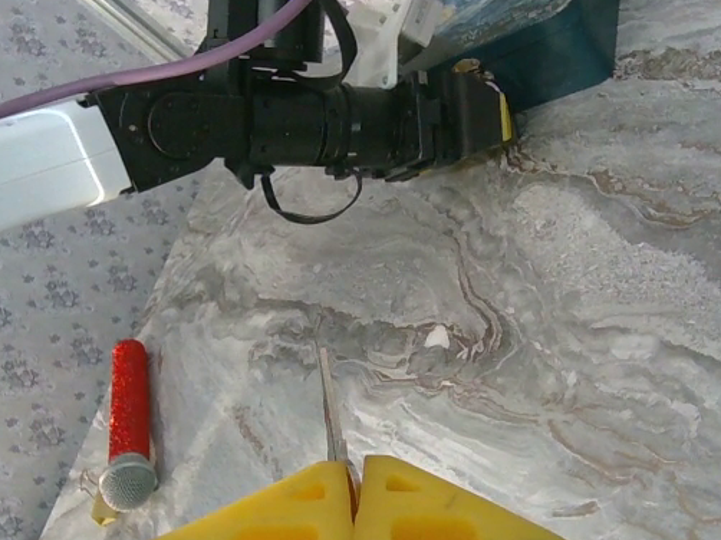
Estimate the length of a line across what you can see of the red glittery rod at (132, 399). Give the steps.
Physical size ~ 3.9 cm
Edge pixels: (111, 399), (148, 399)
Apparent size = 148 - 111 = 37 px
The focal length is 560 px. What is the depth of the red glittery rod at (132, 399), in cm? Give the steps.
Distance = focal length * physical size / apparent size = 560 * 3.9 / 37 = 59.0 cm
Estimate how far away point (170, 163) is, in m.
0.31
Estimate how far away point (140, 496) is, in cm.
54.0
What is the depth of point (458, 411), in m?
0.36
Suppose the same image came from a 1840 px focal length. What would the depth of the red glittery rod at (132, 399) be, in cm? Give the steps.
Distance = focal length * physical size / apparent size = 1840 * 3.9 / 37 = 193.9 cm
